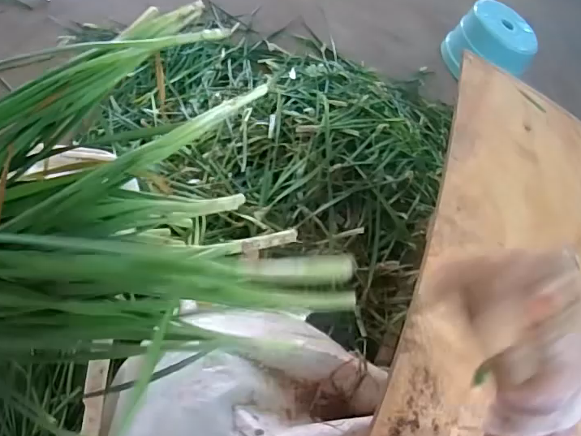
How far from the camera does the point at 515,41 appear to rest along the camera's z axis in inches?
47.11

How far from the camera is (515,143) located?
1.918 feet

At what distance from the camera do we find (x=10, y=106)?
0.22 metres

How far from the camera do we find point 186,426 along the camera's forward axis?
1.315ft

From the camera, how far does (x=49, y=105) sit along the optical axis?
0.24 meters

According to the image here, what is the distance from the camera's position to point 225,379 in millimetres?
440

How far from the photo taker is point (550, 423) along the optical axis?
0.765ft

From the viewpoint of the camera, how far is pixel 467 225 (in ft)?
1.69
